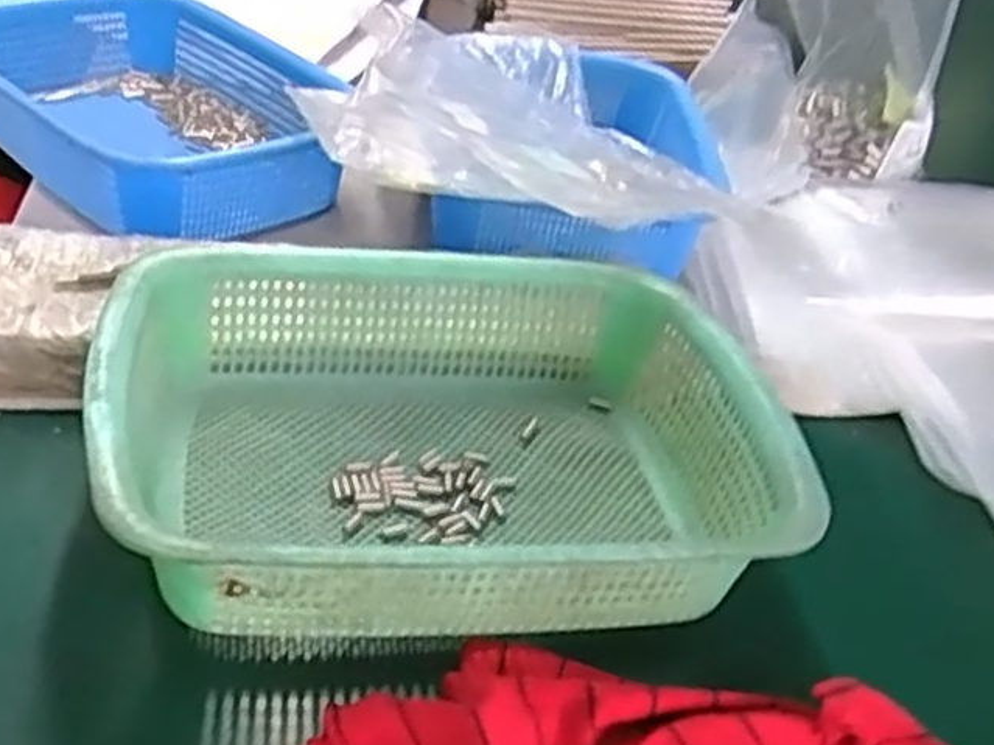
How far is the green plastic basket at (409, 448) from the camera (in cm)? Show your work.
Endpoints: (86, 453), (812, 453)
Actual size ≈ 33.3 cm
Size in pixels = 812 − 86 = 726 px
Focal length ≈ 1070 px
Distance from the camera = focal length × actual size / size in pixels = 1070 × 33.3 / 726 = 49.1 cm
